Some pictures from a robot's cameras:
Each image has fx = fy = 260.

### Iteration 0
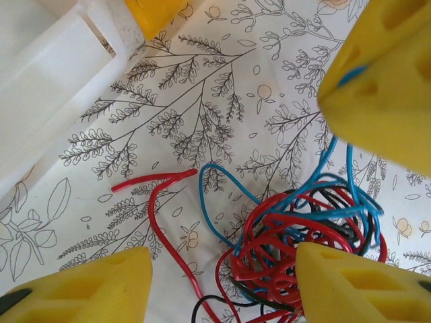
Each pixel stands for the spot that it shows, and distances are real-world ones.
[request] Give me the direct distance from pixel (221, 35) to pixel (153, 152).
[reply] 79 mm

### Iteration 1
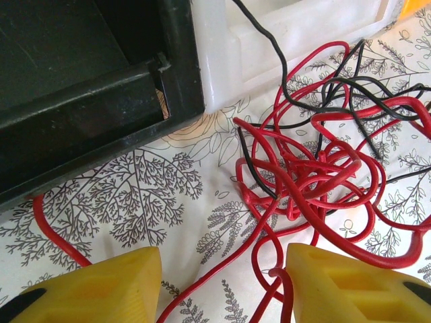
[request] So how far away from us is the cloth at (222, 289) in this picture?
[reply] 121 mm
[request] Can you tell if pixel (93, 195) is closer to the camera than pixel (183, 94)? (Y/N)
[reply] N
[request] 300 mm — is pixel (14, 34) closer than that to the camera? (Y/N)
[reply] Y
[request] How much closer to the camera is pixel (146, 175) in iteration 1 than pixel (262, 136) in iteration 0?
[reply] 36 mm
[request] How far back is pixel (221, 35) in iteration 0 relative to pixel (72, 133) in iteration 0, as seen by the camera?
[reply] 24 mm

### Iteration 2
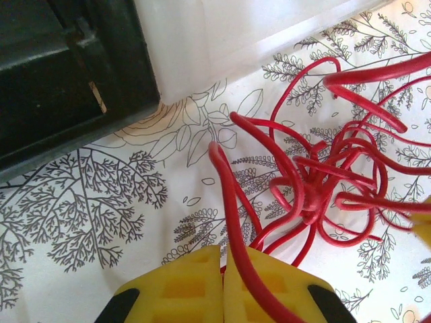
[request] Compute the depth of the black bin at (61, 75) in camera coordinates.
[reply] 58 mm
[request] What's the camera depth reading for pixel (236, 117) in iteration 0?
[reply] 152 mm
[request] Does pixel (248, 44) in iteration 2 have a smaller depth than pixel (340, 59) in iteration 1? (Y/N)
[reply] Y
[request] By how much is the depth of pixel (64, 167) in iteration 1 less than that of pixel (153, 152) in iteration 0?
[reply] 56 mm
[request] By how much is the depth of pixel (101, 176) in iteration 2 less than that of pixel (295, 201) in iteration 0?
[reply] 46 mm
